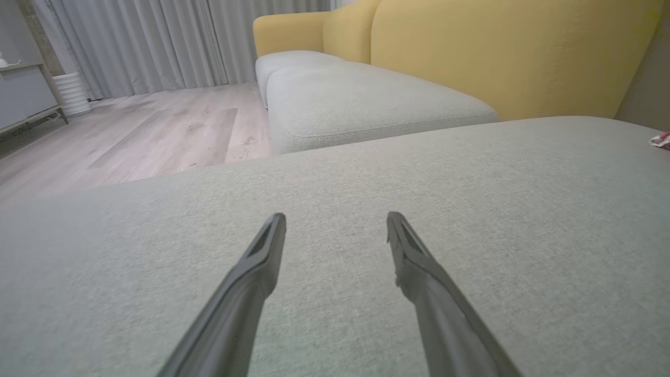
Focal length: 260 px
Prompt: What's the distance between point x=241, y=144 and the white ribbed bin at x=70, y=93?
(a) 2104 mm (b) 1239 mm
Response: (a) 2104 mm

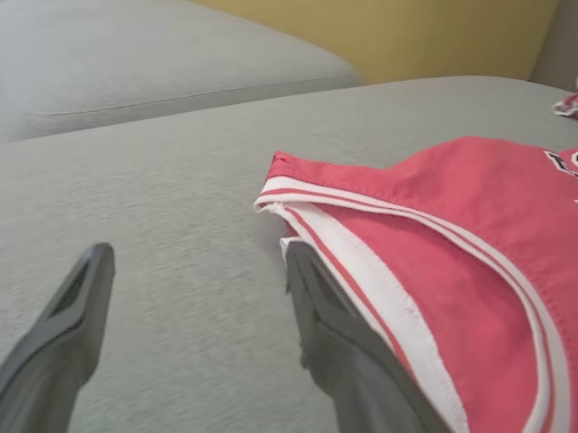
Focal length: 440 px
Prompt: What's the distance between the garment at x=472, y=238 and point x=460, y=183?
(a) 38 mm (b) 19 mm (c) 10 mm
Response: (a) 38 mm

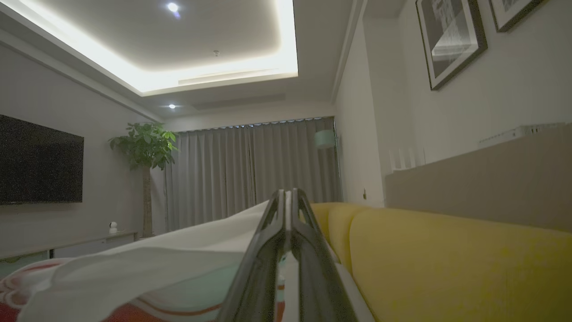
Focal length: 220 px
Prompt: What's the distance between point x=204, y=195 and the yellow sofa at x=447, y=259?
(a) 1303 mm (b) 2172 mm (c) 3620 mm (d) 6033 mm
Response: (c) 3620 mm

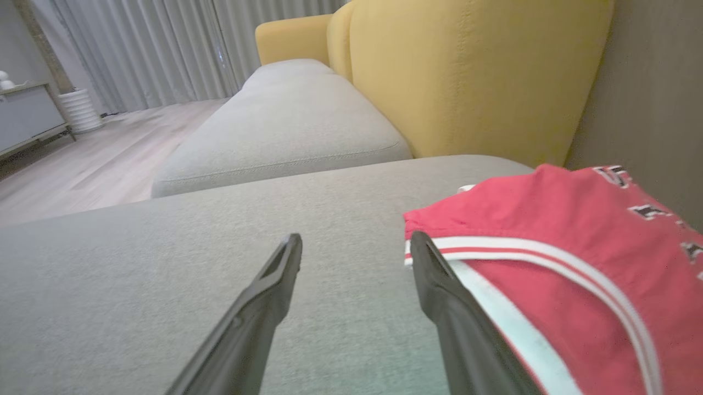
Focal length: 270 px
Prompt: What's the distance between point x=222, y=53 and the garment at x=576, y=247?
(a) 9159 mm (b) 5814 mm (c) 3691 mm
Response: (c) 3691 mm

